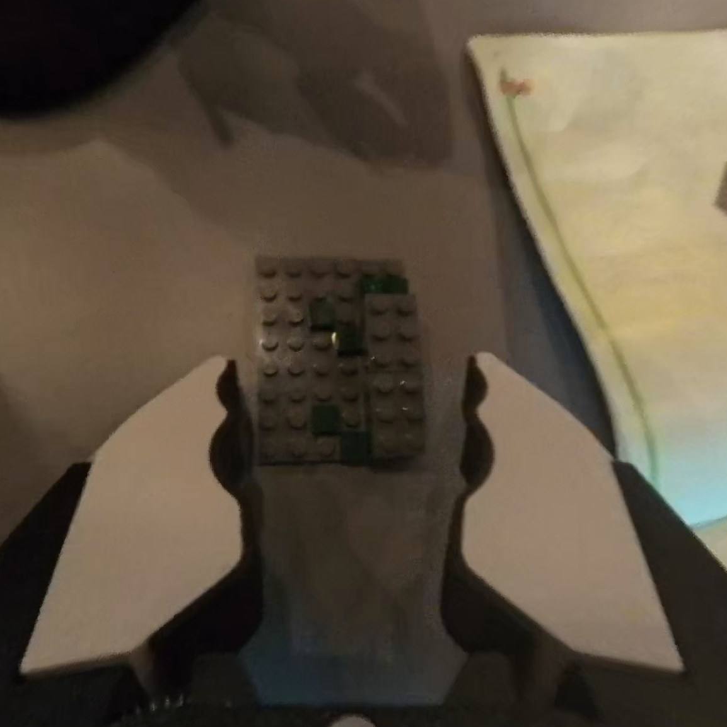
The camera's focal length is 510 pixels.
Query: Which is at a greater distance from the camera, the spot at [156, 589] or the spot at [673, 377]?
Result: the spot at [673, 377]
Query: Can you tell if the spot at [550, 370] is closer to the camera than the spot at [715, 627]? True or false?
Result: false
Query: Camera-to-spot at [149, 386] range?
Result: 0.150m
Query: Given the spot at [553, 594] and the spot at [105, 37], return the one farther from the camera.
Result: the spot at [105, 37]
